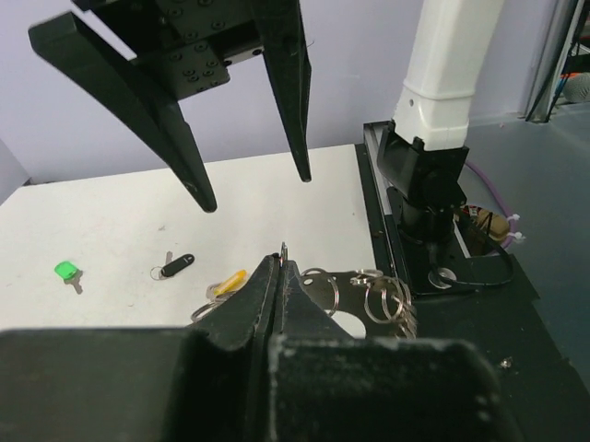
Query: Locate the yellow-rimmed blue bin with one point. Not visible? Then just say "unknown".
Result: unknown
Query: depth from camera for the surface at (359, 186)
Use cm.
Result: It's about 56.9 cm away.
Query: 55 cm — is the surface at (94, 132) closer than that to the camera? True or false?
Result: false
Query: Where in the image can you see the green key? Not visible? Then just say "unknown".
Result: (64, 272)
